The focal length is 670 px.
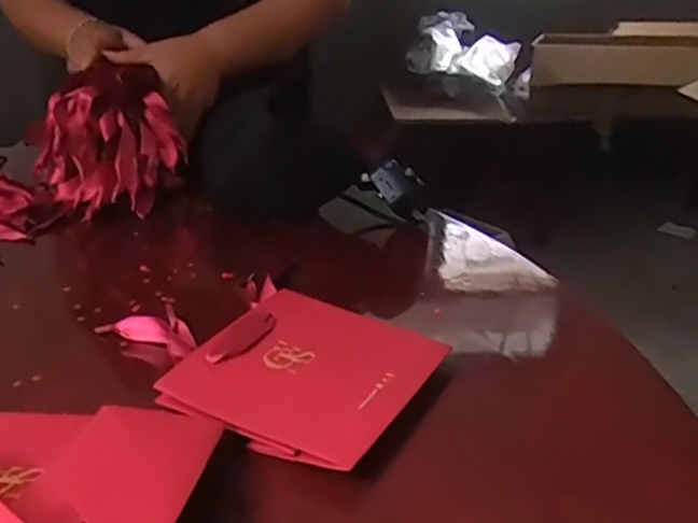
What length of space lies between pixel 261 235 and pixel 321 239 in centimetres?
6.9

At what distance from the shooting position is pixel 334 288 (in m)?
0.74

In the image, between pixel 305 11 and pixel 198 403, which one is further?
pixel 305 11

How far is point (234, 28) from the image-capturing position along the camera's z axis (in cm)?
93.4

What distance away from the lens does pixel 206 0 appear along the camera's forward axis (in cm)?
95.3

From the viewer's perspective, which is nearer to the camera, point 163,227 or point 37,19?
point 163,227

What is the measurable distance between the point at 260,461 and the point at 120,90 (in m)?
0.55

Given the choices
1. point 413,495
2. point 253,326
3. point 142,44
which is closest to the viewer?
point 413,495

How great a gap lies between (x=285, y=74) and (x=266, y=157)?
0.37 metres

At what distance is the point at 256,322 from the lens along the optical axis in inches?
18.77

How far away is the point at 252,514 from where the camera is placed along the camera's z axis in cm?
35.7

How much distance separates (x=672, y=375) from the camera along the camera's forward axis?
1.97 meters

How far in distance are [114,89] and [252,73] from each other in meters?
0.25

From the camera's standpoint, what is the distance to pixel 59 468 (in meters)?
0.32

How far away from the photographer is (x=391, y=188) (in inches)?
24.51

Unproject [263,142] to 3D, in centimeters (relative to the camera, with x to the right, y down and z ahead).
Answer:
(-8.6, -12.0, 67.6)

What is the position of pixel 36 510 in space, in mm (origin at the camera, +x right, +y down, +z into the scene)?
(-132, 105, 283)

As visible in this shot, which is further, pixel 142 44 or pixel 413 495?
pixel 142 44

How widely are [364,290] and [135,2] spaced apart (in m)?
0.58

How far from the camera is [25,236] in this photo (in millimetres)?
696

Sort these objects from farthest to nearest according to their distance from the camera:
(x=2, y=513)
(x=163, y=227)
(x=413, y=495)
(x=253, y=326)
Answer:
(x=163, y=227)
(x=253, y=326)
(x=413, y=495)
(x=2, y=513)

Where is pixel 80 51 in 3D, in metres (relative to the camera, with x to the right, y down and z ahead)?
(-0.342, -0.268, 0.851)

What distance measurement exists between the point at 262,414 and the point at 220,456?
0.107ft
